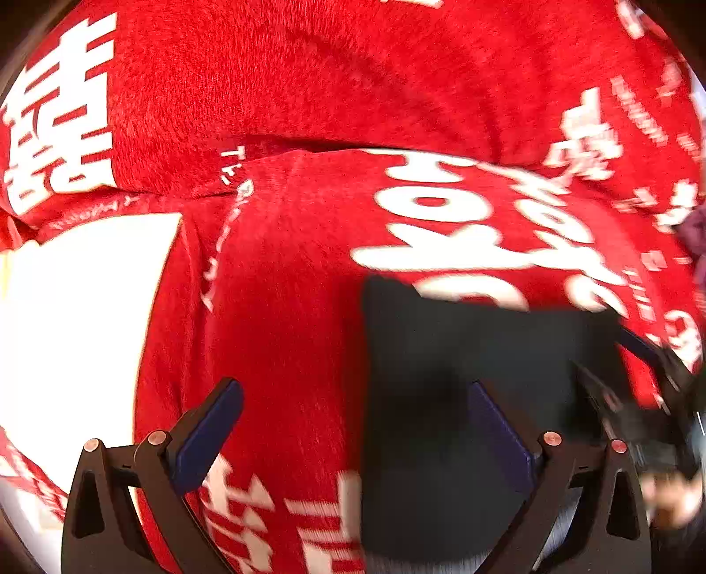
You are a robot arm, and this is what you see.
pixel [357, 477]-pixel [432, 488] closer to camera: pixel [432, 488]
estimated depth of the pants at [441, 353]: 144 mm
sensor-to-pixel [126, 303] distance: 212 mm
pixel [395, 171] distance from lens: 315 mm
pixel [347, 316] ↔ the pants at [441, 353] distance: 94 mm
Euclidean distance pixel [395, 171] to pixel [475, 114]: 138 mm
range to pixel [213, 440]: 79 mm
